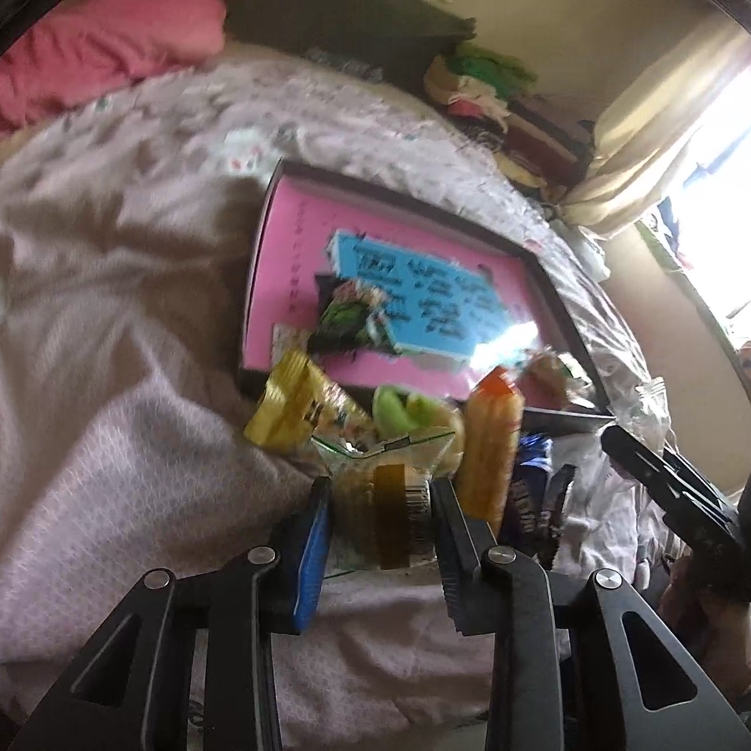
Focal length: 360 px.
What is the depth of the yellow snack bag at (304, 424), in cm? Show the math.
Real size ≈ 3.6 cm
Opposite edges: (279, 452), (340, 387)
Size in the image = sqrt((340 - 279)^2 + (452 - 387)^2) = 89 px
Distance = focal length * real size / size in the image = 360 * 3.6 / 89 = 14.6 cm
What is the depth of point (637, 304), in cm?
144.8
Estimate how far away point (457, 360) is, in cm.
25.2
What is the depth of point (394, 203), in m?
0.311
